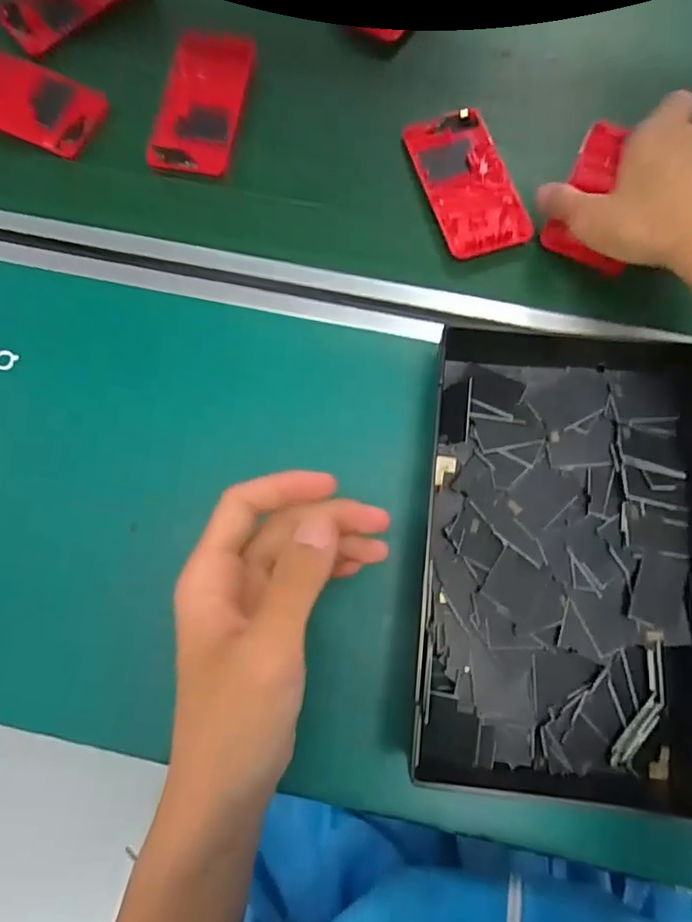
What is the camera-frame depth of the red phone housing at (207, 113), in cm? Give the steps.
Edges: (219, 34), (184, 174)
True size parallel to the image plane ≈ 11.3 cm
Apparent size = √((219 − 184)² + (174 − 34)²) = 144 px
Focal length ≈ 580 px
Distance = focal length × true size / apparent size = 580 × 11.3 / 144 = 45.5 cm
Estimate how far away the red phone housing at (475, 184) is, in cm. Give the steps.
Edges: (439, 117), (496, 252)
True size parallel to the image plane ≈ 10.8 cm
Apparent size = √((496 − 439)² + (252 − 117)²) = 147 px
Distance = focal length × true size / apparent size = 580 × 10.8 / 147 = 42.6 cm
